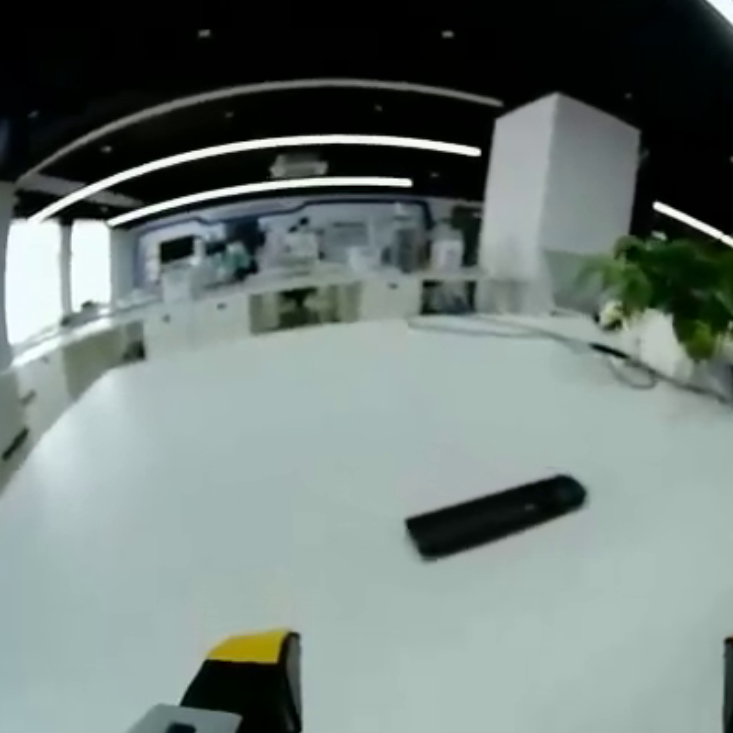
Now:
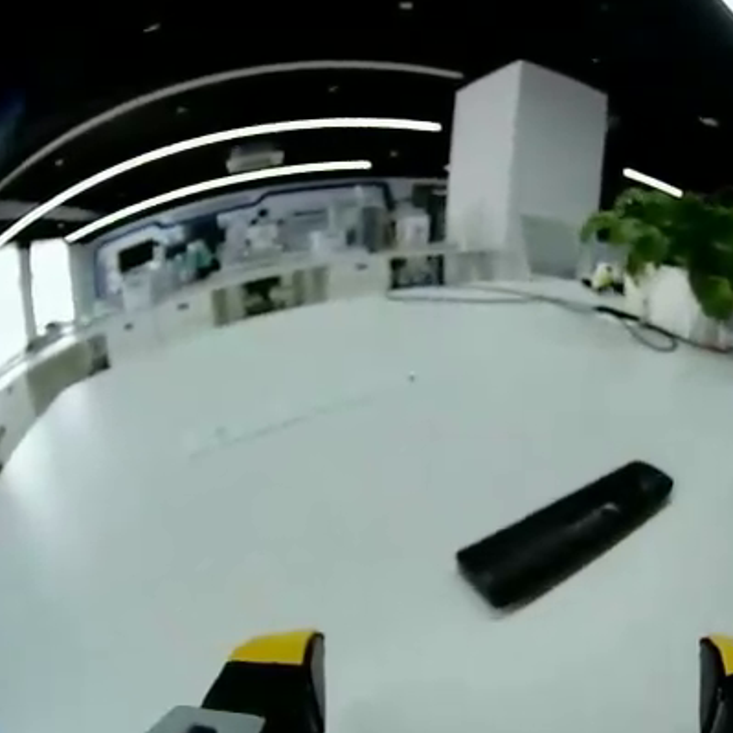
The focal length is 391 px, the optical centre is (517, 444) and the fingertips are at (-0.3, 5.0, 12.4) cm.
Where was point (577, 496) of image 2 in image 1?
[507, 494]
